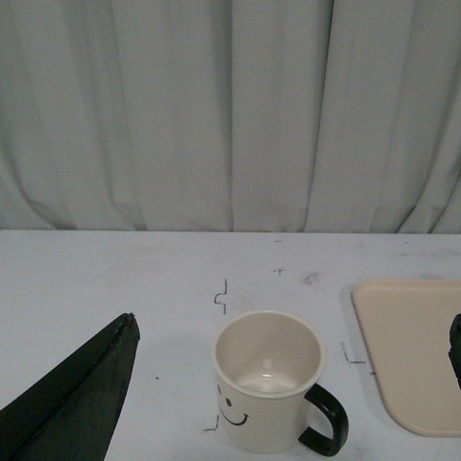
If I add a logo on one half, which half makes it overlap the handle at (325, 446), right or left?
right
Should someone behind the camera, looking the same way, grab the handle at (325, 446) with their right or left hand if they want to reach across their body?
left
